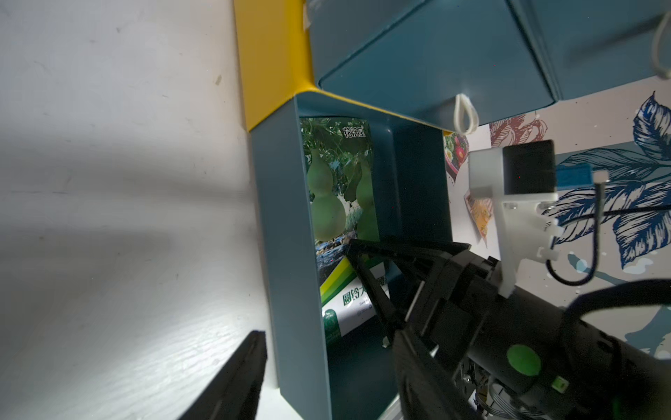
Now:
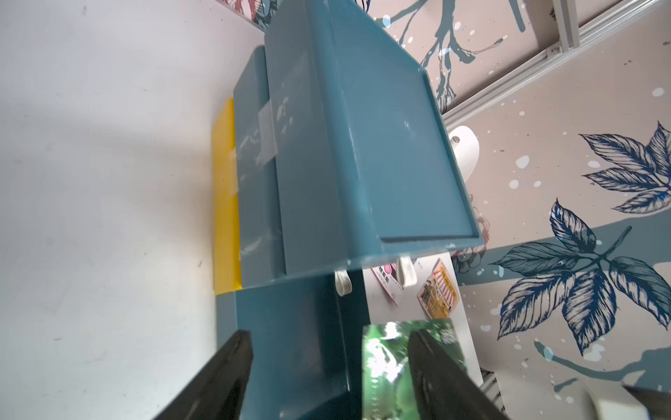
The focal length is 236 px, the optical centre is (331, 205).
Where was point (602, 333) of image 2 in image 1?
[656, 247]
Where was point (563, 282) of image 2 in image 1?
[626, 194]
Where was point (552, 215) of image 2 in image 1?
[638, 115]
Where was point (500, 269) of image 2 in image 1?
hidden
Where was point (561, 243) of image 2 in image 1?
[640, 149]
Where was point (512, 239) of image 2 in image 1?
[573, 145]
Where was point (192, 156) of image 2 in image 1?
out of view
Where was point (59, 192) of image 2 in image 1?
out of view
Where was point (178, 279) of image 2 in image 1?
[188, 92]
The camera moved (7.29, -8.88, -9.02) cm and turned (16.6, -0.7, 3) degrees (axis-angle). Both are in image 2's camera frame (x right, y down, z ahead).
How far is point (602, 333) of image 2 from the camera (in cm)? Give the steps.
Same point in image 1: (656, 247)
Lens distortion: small, but non-square pixels can throw off triangulation
Depth ≈ 52.3 cm
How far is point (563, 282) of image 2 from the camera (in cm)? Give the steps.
Same point in image 1: (626, 194)
Lens distortion: small
Without the rotation = (626, 194) rotated by (-16.6, 0.7, -3) degrees = (640, 247)
Parallax in x = 640 - 563 = 77 px
Pixels from centre = 640 - 331 = 309 px
Depth = (focal length * move right - pixels from centre * move ahead) / parallax = (236 * 7.29 - 309 * (-9.02)) / 77 = (1720.44 - (-2787.18)) / 77 = 4507.62 / 77 = 58.5 cm
